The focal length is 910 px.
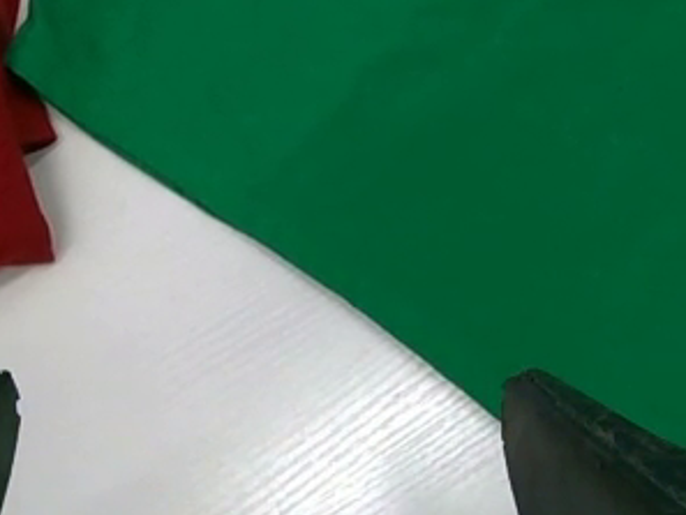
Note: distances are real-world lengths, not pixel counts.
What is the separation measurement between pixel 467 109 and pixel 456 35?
32 millimetres

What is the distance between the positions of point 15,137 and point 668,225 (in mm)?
261

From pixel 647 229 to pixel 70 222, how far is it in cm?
23.5

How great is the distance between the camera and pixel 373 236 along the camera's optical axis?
356 millimetres

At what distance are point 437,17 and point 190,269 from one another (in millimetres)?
144

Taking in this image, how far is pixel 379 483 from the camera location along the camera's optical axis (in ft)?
1.10

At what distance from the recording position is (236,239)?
1.214 feet

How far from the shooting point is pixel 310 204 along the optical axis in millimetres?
364

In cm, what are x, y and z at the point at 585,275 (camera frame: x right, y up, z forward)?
(8.8, -0.7, 33.6)

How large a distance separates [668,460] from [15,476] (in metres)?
0.32

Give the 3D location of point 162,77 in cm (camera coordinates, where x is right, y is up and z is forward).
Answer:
(-7.9, 7.8, 39.1)

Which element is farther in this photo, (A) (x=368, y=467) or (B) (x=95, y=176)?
(B) (x=95, y=176)

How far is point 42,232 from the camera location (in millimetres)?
371

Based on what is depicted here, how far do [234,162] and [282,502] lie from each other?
138mm

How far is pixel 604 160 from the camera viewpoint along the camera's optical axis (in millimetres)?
344

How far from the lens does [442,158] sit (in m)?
0.36

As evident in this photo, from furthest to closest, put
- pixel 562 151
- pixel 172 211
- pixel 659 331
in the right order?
1. pixel 172 211
2. pixel 562 151
3. pixel 659 331

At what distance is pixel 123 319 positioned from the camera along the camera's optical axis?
372 millimetres

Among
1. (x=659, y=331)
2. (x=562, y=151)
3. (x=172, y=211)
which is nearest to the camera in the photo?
(x=659, y=331)

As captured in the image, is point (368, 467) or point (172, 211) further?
point (172, 211)

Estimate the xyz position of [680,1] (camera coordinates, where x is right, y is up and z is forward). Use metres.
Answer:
(0.127, 0.097, 0.353)

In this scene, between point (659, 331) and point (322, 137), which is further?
point (322, 137)

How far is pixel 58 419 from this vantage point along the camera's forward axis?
36.8 centimetres
